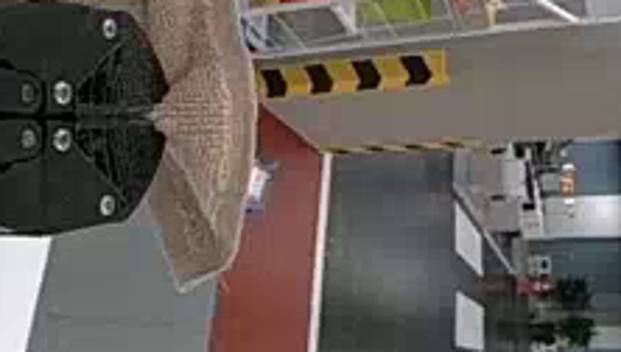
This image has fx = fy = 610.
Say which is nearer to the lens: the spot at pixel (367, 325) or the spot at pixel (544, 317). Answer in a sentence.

The spot at pixel (367, 325) is nearer.

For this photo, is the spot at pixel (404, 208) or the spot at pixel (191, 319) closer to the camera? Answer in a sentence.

The spot at pixel (191, 319) is closer to the camera.

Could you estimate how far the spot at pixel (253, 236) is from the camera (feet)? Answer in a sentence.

It's 8ft away.

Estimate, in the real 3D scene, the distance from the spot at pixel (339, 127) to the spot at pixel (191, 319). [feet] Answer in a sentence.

They're about 3ft apart.

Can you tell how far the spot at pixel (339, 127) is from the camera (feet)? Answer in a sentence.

That's 9ft.

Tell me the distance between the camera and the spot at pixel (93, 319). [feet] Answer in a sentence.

I'd say 5ft.

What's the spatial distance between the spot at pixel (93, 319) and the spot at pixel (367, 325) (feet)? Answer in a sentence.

The distance is about 8ft.

